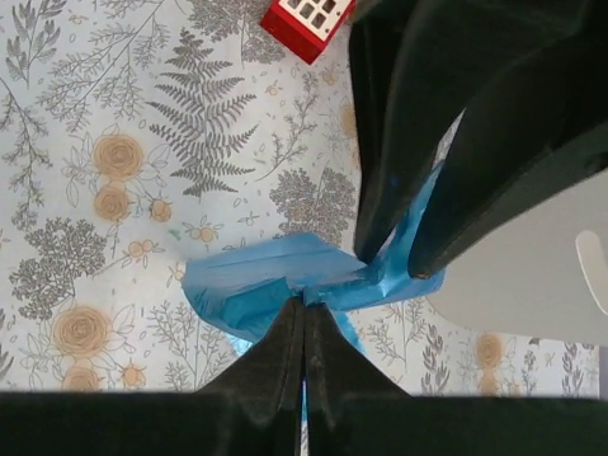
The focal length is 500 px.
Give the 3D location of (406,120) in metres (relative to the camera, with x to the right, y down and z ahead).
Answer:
(0.024, -0.025, 0.118)

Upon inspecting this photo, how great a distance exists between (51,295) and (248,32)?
0.298 metres

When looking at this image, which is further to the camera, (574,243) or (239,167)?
(239,167)

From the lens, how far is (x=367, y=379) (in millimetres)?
85

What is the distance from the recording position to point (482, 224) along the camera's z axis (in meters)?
0.142

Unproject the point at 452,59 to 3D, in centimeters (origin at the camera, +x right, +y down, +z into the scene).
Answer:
(2.8, -3.2, 9.4)

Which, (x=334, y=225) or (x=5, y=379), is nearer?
(x=5, y=379)

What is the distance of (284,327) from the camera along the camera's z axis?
0.115 meters

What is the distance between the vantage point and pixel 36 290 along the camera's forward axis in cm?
38.3

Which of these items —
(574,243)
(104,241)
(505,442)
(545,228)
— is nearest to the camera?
(505,442)

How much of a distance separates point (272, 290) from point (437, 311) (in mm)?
397

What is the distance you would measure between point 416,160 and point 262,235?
0.339 m

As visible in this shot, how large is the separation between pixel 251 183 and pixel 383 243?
304 mm

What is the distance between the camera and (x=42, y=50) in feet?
1.354

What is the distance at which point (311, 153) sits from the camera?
494 mm

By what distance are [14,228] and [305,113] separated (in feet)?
0.905

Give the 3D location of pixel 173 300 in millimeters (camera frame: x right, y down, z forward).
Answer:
(-111, 61, 421)

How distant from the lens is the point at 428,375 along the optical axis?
0.507 metres

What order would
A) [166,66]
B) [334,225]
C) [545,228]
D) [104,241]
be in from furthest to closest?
[334,225] → [166,66] → [104,241] → [545,228]

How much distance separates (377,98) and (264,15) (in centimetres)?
38.8

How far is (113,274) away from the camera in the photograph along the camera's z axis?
0.406 m

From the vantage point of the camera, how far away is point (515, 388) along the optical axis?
0.550 meters

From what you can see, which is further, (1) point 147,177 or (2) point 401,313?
(2) point 401,313
